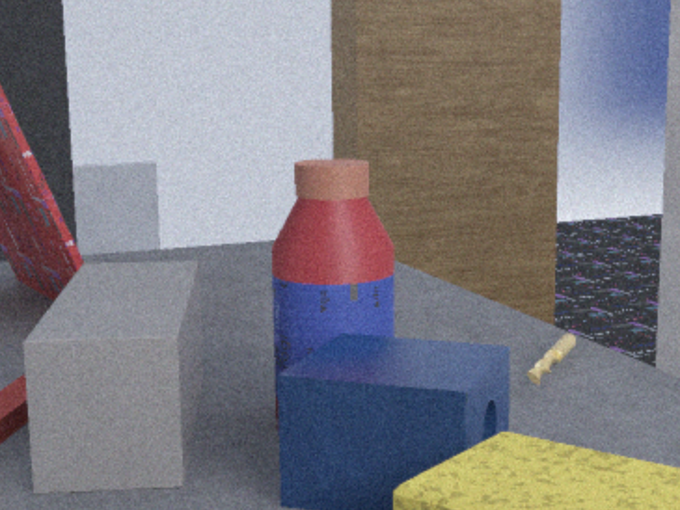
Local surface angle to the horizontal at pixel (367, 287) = 89°
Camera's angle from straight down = 79°
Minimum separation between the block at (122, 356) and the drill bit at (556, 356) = 6.0 inches
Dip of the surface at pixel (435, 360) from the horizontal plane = 0°
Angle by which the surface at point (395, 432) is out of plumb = 0°
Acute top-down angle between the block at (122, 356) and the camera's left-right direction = 87°
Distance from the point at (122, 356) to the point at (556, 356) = 9.6 inches
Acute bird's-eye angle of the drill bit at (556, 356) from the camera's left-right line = 67°
